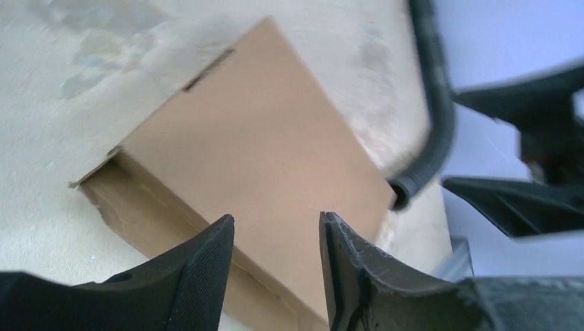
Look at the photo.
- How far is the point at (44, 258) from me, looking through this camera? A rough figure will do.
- 21 centimeters
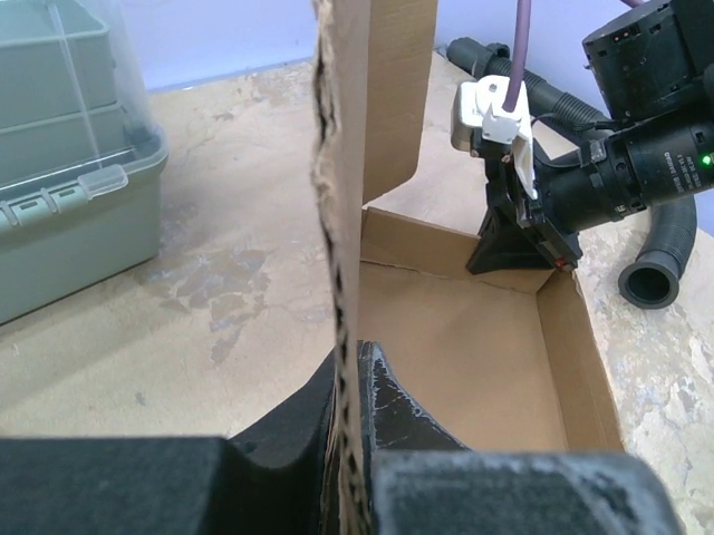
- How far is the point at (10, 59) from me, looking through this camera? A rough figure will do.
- 24 centimeters
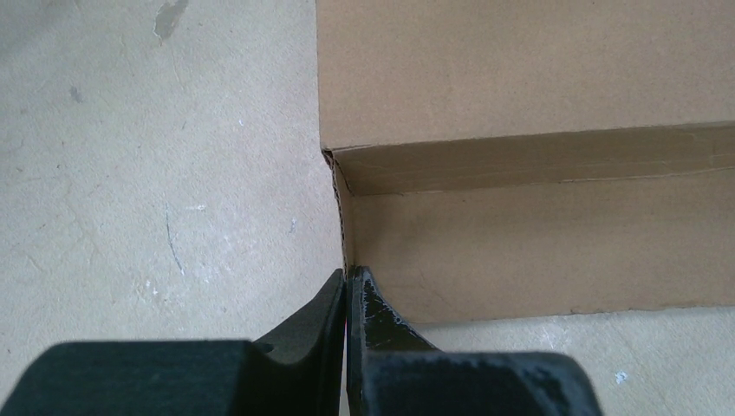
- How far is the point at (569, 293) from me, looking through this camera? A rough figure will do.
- 16 centimeters
